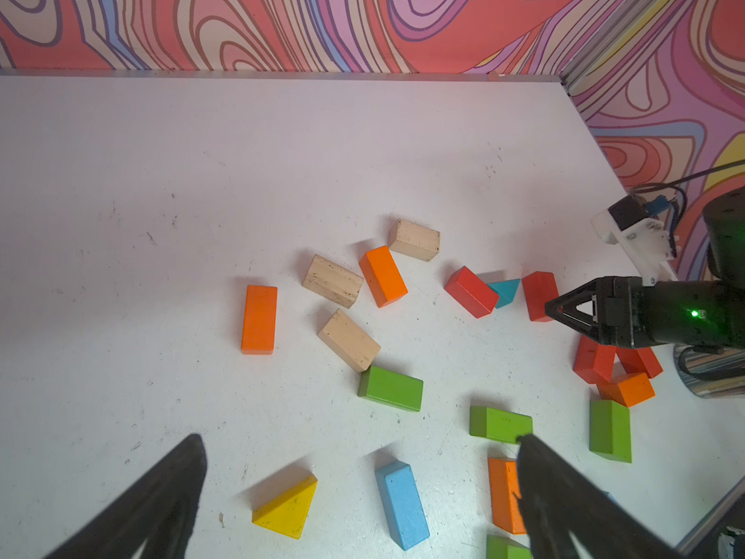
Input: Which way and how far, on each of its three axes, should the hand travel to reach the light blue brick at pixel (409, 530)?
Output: Right by 4.7 cm, down by 22.9 cm, forward by 9.0 cm.
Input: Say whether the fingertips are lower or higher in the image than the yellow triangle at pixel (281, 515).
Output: Higher.
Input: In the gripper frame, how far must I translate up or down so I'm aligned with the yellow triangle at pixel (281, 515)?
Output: Down by 19.3 cm.
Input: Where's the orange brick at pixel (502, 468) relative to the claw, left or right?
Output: Right.
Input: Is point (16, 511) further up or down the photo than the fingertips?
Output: Down.
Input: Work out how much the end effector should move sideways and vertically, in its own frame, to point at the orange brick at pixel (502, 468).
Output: Right by 15.4 cm, down by 23.2 cm.
